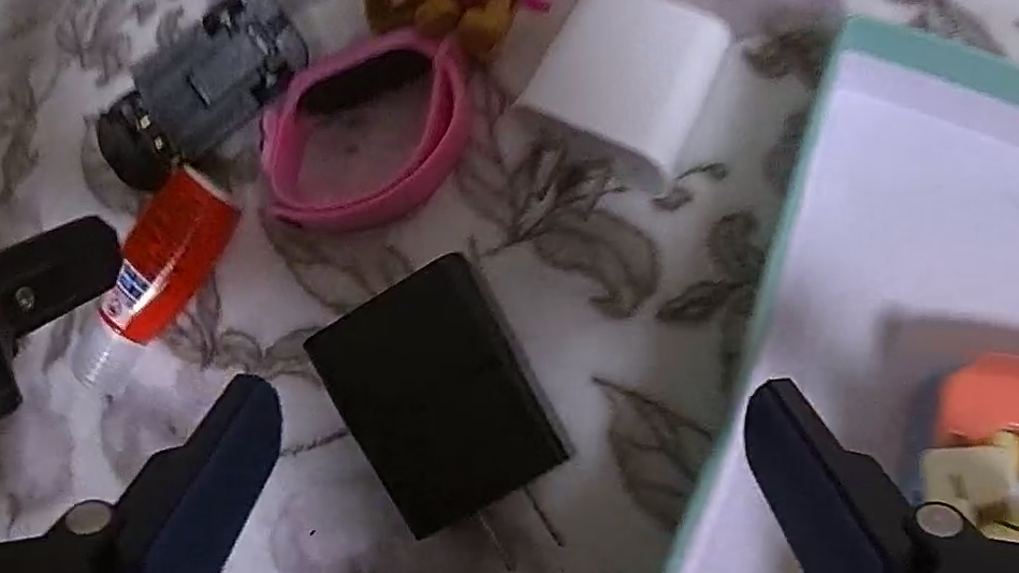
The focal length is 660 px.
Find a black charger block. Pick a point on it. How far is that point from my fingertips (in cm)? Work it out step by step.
Where the fingertips would meet: pixel (512, 380), depth ≈ 12.9 cm
Black charger block: pixel (426, 375), depth ≈ 13.5 cm
Forward = object depth − fingertip depth = 13.5 − 12.9 = 0.6 cm
Right of the fingertips ≈ -1.8 cm
Down from the fingertips ≈ 0.0 cm
Distance = √(forward² + right² + down²) = √(0.6² + (-1.8)² + 0.0²) = 1.9 cm
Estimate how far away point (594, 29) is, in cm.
16.0
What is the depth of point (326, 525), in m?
0.15
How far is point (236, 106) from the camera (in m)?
0.19
